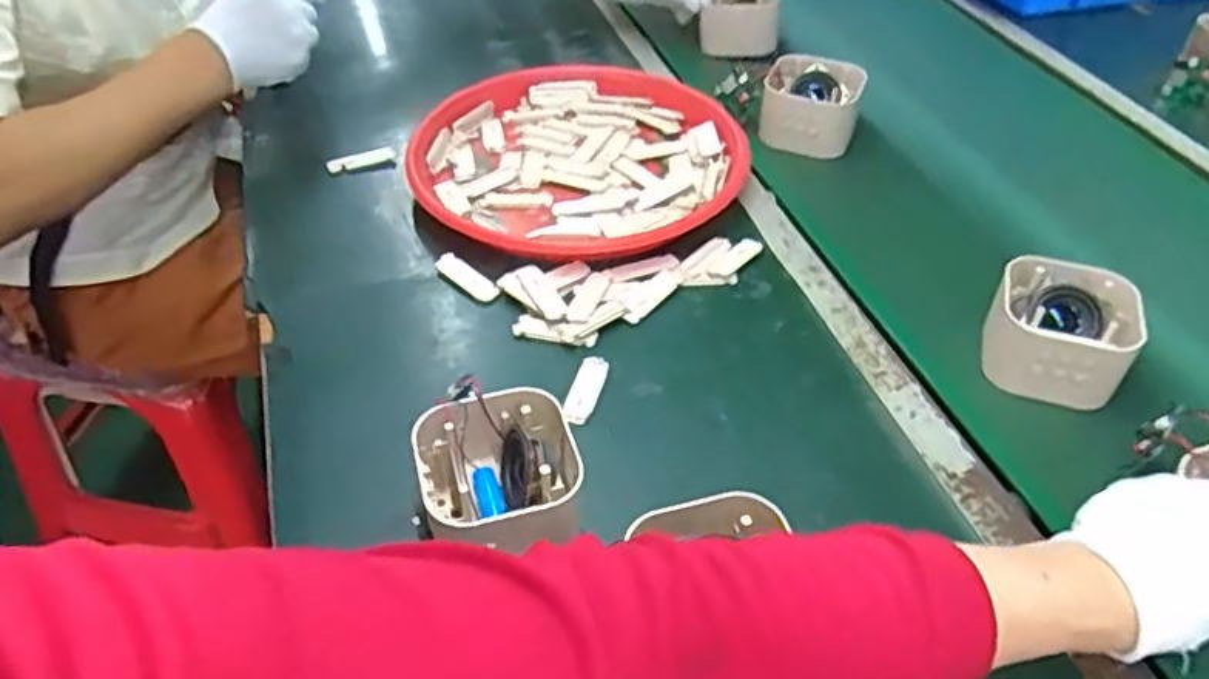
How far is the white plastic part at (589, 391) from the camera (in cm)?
60.0
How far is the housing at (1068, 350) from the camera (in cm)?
61.1
